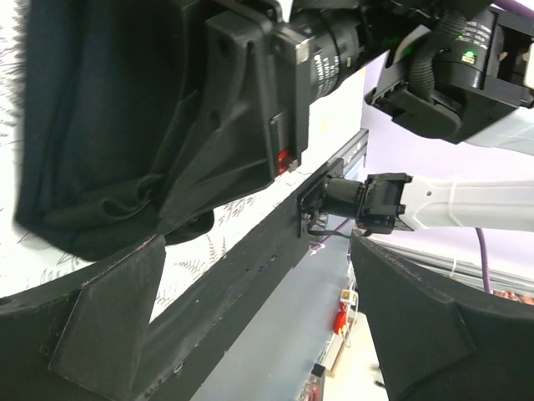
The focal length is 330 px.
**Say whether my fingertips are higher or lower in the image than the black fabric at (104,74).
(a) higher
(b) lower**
b

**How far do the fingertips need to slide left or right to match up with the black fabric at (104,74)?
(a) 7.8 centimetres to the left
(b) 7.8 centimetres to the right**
a

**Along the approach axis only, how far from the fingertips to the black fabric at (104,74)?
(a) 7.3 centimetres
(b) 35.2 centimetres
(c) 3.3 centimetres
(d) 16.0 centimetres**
a

